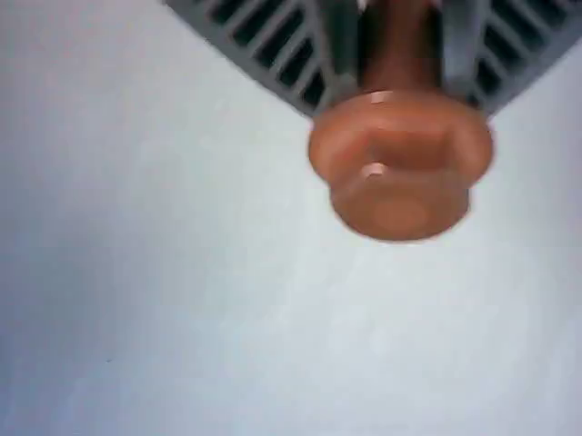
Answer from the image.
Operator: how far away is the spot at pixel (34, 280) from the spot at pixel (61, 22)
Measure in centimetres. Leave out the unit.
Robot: 16.3
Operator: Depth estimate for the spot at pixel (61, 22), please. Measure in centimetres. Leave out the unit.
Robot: 26.5
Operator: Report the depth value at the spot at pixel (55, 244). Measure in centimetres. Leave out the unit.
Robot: 24.8
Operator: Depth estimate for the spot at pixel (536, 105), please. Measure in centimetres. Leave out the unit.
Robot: 25.4
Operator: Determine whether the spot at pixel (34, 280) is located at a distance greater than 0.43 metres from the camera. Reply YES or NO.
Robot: NO
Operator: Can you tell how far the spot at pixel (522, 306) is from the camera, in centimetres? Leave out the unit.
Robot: 24.0
